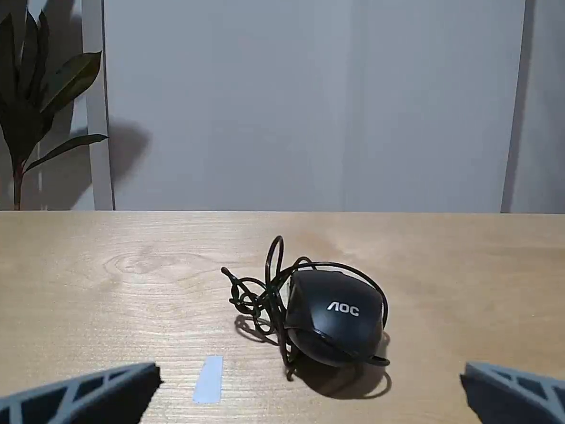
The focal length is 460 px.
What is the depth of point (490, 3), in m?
1.326
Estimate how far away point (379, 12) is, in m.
1.298
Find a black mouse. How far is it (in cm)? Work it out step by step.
Position in the image: (336, 313)
Endpoints: (284, 317), (384, 317)
Size in the image = 384 - 284 = 100 px
Actual size ≈ 5.4 cm
Distance from the camera = focal length * actual size / size in the image = 460 * 5.4 / 100 = 24.8 cm
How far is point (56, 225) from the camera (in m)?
0.502
